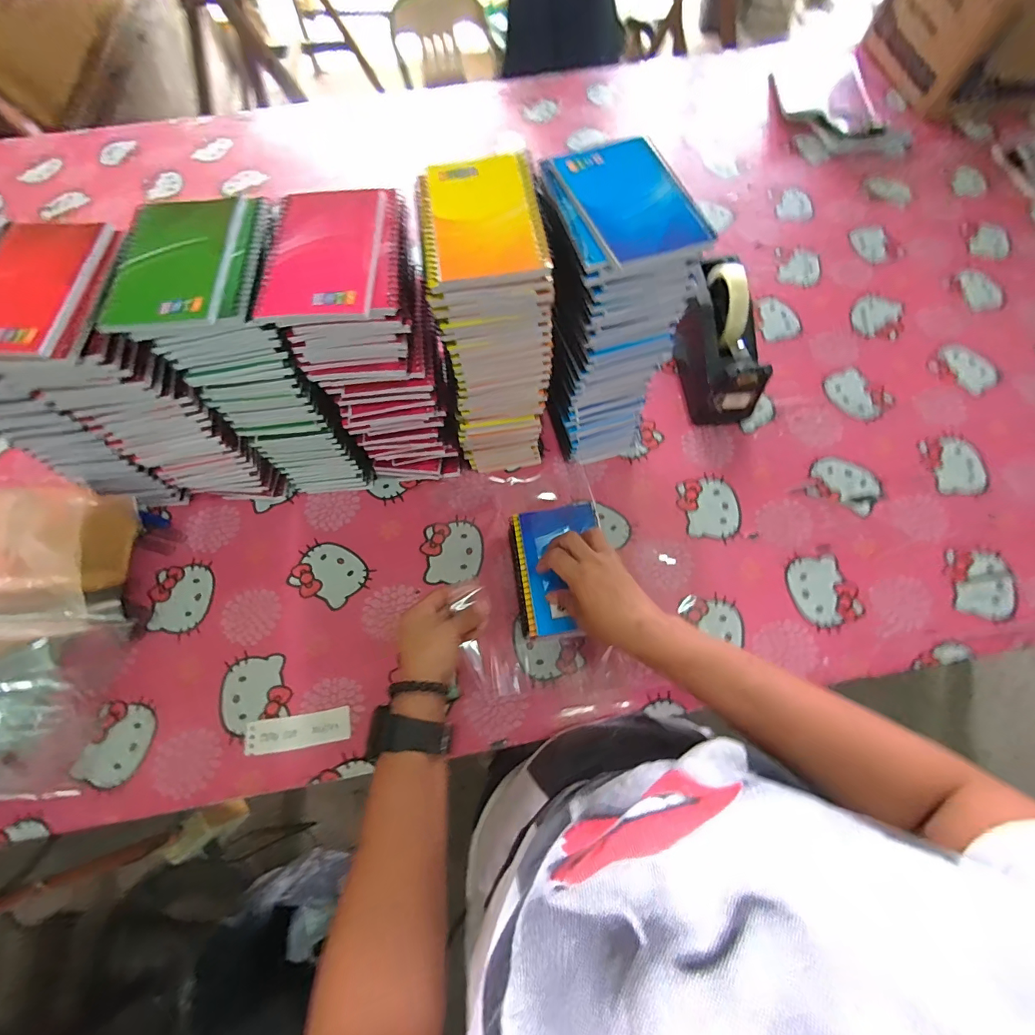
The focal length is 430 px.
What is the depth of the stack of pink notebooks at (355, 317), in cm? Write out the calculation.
Edge pixels: (312, 193), (387, 478)
Real size ≈ 31.0 cm
Size in the image = √((387 - 312)² + (478 - 193)²) = 295 px
Depth = focal length × real size / size in the image = 430 × 31.0 / 295 = 45.2 cm
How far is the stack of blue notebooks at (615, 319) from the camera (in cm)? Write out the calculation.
Edge pixels: (615, 141), (630, 454)
Real size ≈ 33.2 cm
Size in the image = √((630 - 615)² + (454 - 141)²) = 313 px
Depth = focal length × real size / size in the image = 430 × 33.2 / 313 = 45.6 cm
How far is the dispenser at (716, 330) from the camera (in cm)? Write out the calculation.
Edge pixels: (701, 263), (743, 421)
Real size ≈ 21.0 cm
Size in the image = √((743 - 701)² + (421 - 263)²) = 163 px
Depth = focal length × real size / size in the image = 430 × 21.0 / 163 = 55.4 cm
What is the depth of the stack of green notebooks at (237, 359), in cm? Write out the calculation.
Edge pixels: (187, 202), (300, 493)
Real size ≈ 32.7 cm
Size in the image = √((300 - 187)² + (493 - 202)²) = 312 px
Depth = focal length × real size / size in the image = 430 × 32.7 / 312 = 45.1 cm
